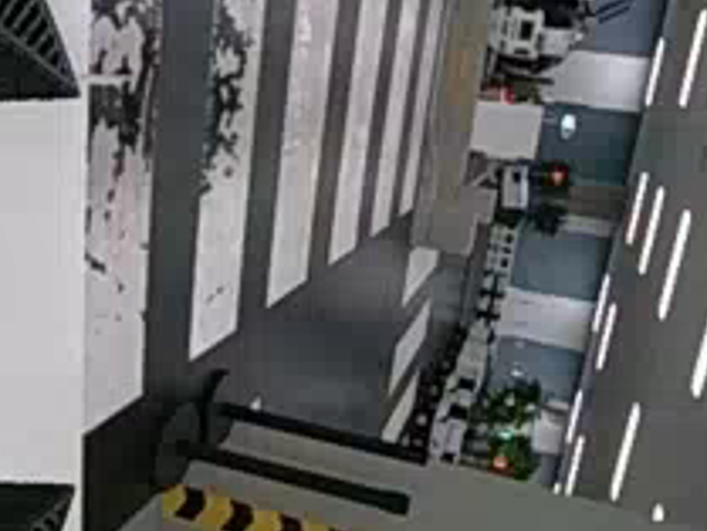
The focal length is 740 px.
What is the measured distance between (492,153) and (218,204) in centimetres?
655.9

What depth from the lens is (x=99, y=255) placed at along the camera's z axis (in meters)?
2.000

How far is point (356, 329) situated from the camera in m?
5.356

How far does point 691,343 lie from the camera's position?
678.3 centimetres

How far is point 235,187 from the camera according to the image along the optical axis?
276.5 centimetres

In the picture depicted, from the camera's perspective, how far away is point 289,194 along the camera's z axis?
131.98 inches

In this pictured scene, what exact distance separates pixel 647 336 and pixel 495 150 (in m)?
2.874

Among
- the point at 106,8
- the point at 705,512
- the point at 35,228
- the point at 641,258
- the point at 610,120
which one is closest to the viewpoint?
the point at 35,228

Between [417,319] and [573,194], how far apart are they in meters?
6.267

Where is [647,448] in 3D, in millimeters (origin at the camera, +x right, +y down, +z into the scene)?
(3040, 1898, 7574)

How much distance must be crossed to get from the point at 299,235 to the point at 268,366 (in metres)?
0.661

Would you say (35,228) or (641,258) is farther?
(641,258)

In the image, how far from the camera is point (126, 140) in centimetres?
202.0

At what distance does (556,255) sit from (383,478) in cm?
1096.6

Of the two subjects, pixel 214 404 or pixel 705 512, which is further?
pixel 705 512

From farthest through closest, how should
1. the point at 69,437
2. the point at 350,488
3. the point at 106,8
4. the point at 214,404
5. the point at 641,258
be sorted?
the point at 641,258
the point at 214,404
the point at 350,488
the point at 106,8
the point at 69,437

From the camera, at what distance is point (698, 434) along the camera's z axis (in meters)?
5.859

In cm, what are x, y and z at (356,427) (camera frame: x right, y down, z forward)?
(2.3, 136.4, 611.1)

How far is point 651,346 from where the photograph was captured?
8.534m

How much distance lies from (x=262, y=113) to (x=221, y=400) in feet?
3.860

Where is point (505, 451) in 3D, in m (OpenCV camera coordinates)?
(2.142, 2.638, 10.326)

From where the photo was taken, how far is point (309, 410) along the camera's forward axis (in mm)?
4462

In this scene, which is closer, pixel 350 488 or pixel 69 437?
pixel 69 437
